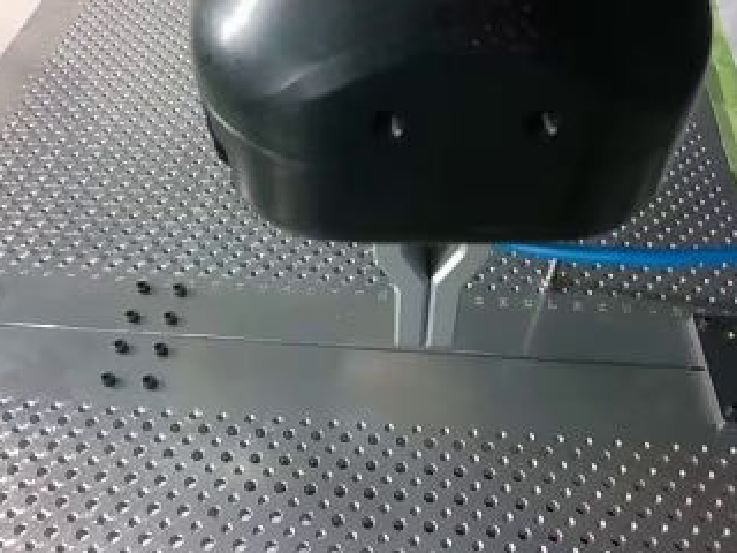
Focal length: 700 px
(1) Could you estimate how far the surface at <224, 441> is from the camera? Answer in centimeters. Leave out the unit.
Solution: 48.6
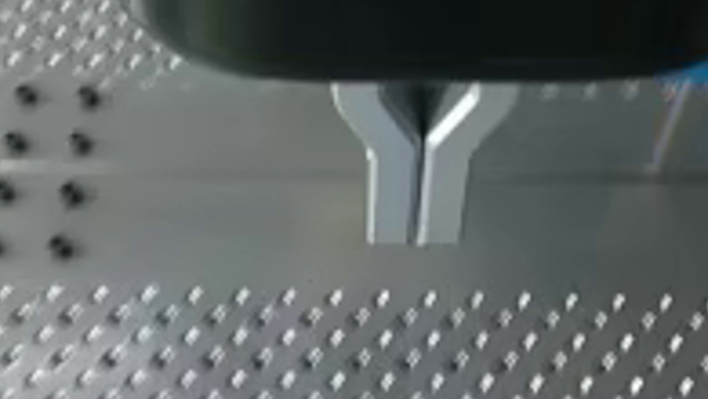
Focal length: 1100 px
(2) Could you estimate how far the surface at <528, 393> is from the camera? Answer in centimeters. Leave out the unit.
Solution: 44.6
